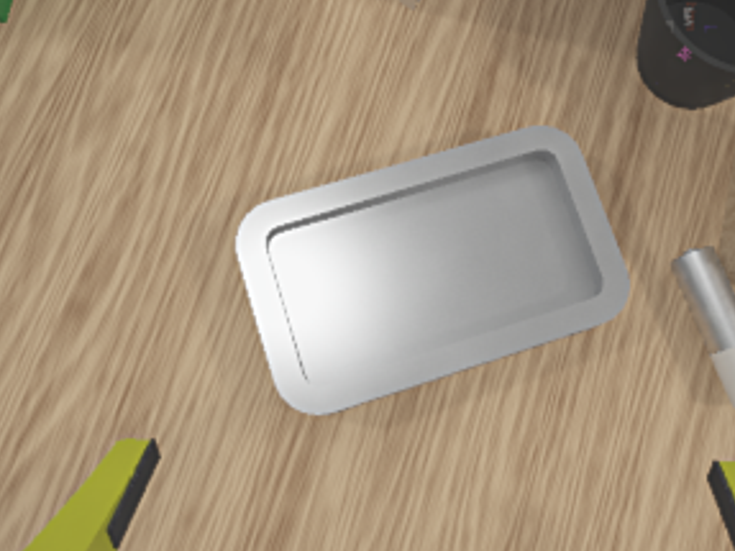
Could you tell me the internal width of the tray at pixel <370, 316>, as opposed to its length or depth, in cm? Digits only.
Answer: 4.9
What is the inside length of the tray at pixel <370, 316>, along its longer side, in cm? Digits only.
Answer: 9.4
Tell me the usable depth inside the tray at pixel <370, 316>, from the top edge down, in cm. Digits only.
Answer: 0.8
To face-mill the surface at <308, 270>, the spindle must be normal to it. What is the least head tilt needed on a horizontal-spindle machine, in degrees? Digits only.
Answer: 90
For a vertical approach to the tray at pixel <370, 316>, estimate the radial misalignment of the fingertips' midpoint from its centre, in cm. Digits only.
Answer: 5.4
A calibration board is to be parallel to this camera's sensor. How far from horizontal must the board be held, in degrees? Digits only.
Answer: 13
